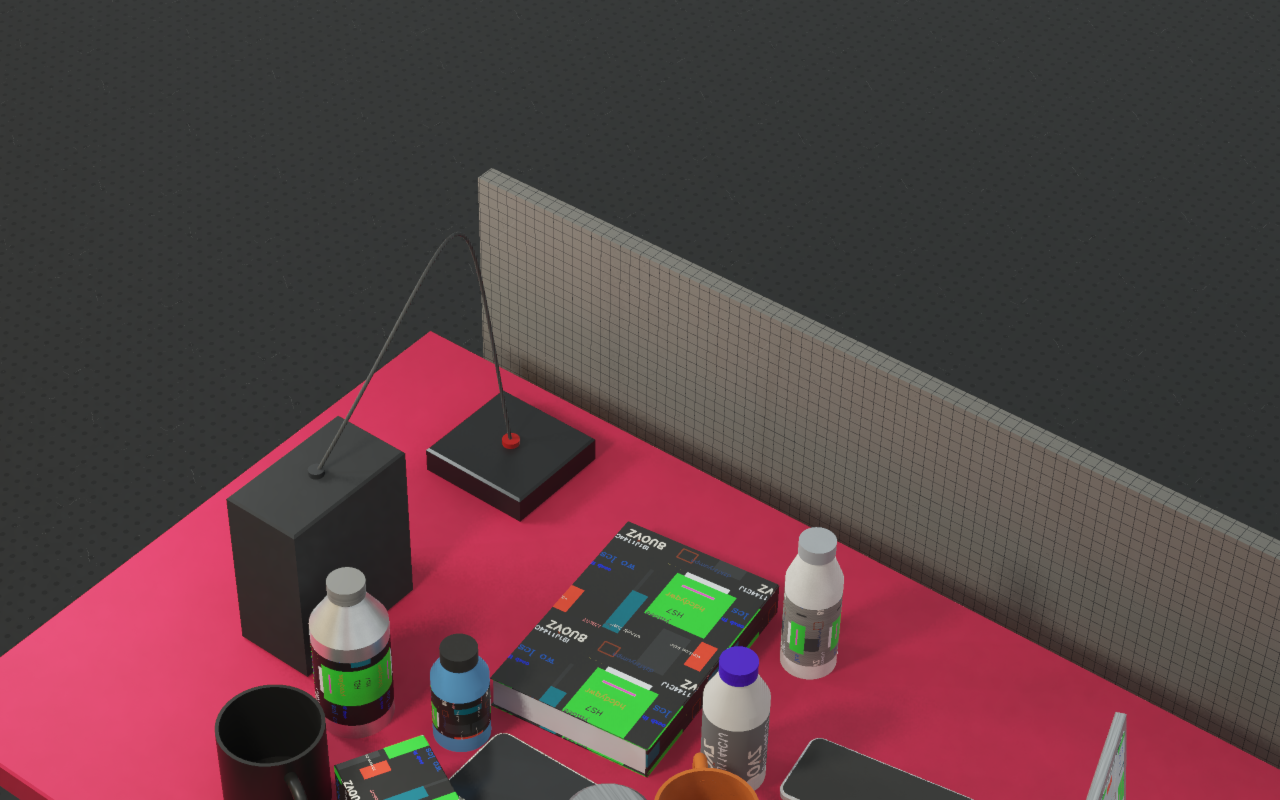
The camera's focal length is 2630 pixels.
> Which is closer: the spot at pixel (x=514, y=211), the bottle near (x=812, y=607)?
The bottle near (x=812, y=607)
> distance from camera to the book near (x=633, y=647)?
About 2.12 m
> How far apart are the book near (x=633, y=647) and the spot at pixel (x=342, y=285) in real space, point to point?
About 1.66 m
> Is it the spot at pixel (x=973, y=351) or the spot at pixel (x=522, y=222) that's farther from the camera?
The spot at pixel (x=973, y=351)
> how far away is the bottle near (x=812, y=607) from the spot at pixel (x=273, y=744)
About 0.44 m
> Determine the additional camera distance of the spot at pixel (x=342, y=285) over the spot at pixel (x=811, y=536).
About 1.62 m
> The spot at pixel (x=15, y=16) is further than the spot at pixel (x=273, y=744) by how much?
About 2.15 m
